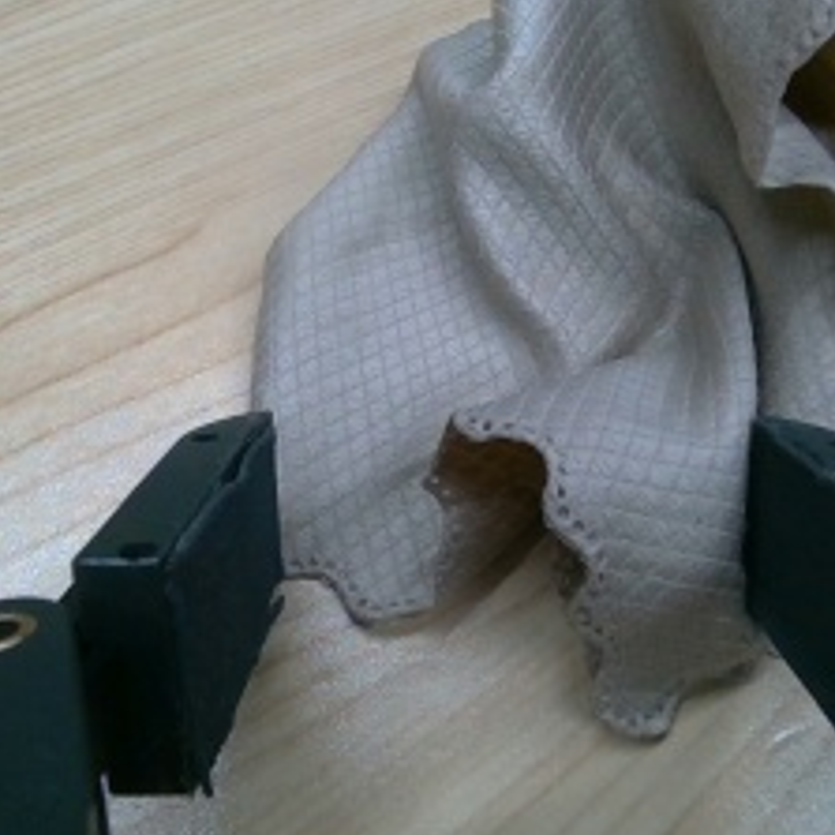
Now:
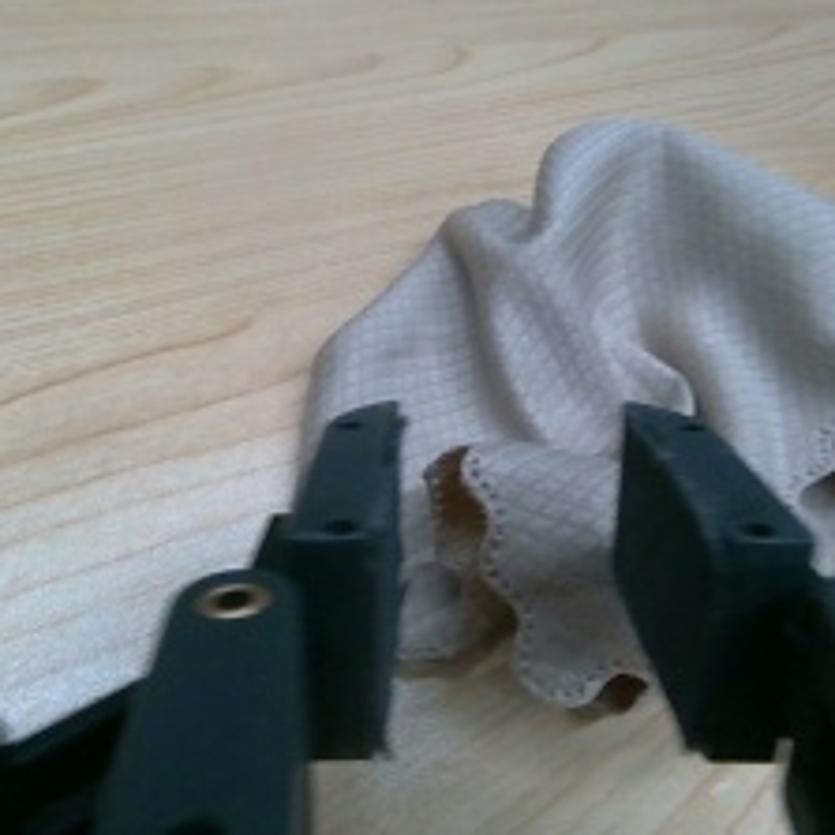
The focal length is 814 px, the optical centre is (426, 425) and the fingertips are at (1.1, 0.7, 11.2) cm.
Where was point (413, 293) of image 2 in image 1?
[379, 164]
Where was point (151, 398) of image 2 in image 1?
[90, 338]
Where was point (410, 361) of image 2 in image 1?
[377, 252]
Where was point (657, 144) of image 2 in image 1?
out of view
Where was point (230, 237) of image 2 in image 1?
[174, 127]
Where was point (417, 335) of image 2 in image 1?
[383, 217]
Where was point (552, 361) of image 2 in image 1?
[543, 228]
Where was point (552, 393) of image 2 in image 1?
[549, 269]
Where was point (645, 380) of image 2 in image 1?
[674, 228]
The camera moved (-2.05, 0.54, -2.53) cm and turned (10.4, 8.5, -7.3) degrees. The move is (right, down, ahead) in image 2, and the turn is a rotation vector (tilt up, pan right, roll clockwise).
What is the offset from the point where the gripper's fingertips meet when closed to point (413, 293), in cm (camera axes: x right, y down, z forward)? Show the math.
Same point in image 1: (379, 164)
Lens distortion: small
With the camera's turn undone = (379, 164) rotated by (-10.4, -8.5, 7.3) degrees = (284, 305)
Disparity in x = 284 − 413 = -129 px
Pixels from centre = 284 − 426 = -142 px
Depth = (focal length × move right − pixels from centre × move ahead) ÷ disparity = (814 × (-2.05) − (-142) × (-2.53)) ÷ (-129) = (-1668.7 − 359.26) ÷ (-129) = -2027.96 ÷ (-129) = 15.7 cm
Right of the camera = (x − centre x) × depth ÷ focal length = (413 − 426) × 15.7 ÷ 814 = -0.3 cm
Down from the camera = (y − centre y) × depth ÷ focal length = (293 − 425) × 15.7 ÷ 814 = -2.5 cm
Offset = (right, down, depth) − fingertips = (-0.3, -2.5, 15.7) − (1.1, 0.7, 11.2) = (-1.4, -3.2, 4.5) cm
Is that point where the fingertips would close? no
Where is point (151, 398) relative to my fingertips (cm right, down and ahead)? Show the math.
Same point in image 1: (90, 338)
Lens distortion: small
With the camera's turn undone = (90, 338) rotated by (-10.4, -8.5, 7.3) degrees = (-53, 432)
Disparity in x = -53 − 151 = -204 px
Pixels from centre = -53 − 426 = -479 px
Depth = (focal length × move right − pixels from centre × move ahead) ÷ disparity = (814 × (-2.05) − (-479) × (-2.53)) ÷ (-204) = (-1668.7 − 1211.87) ÷ (-204) = -2880.57 ÷ (-204) = 14.1 cm
Right of the camera = (x − centre x) × depth ÷ focal length = (151 − 426) × 14.1 ÷ 814 = -4.8 cm
Down from the camera = (y − centre y) × depth ÷ focal length = (398 − 425) × 14.1 ÷ 814 = -0.5 cm
Offset = (right, down, depth) − fingertips = (-4.8, -0.5, 14.1) − (1.1, 0.7, 11.2) = (-5.9, -1.2, 2.9) cm
Is that point where the fingertips would close? no
